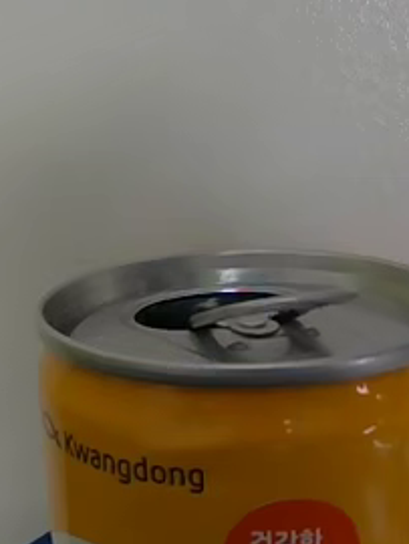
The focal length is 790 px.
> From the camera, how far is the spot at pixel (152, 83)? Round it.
The camera is 13 cm from the spot at pixel (152, 83).
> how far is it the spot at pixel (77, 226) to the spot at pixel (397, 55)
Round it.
Estimated: 6 cm.
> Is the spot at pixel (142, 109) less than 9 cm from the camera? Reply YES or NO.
NO
